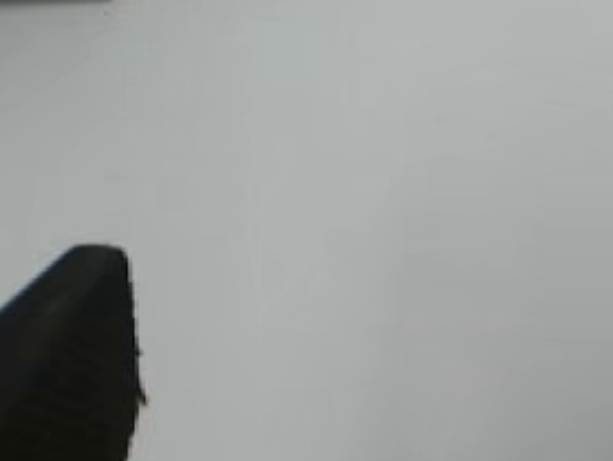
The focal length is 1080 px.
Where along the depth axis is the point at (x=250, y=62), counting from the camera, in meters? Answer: 0.400 meters
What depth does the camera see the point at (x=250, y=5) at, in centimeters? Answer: 41.2 centimeters
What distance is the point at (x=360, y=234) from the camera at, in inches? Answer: 14.3 inches
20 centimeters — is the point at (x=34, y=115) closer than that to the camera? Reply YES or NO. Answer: NO
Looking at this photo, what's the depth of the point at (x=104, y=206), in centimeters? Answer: 37.8 centimeters
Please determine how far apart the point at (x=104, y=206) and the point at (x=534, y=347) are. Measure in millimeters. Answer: 151 millimeters
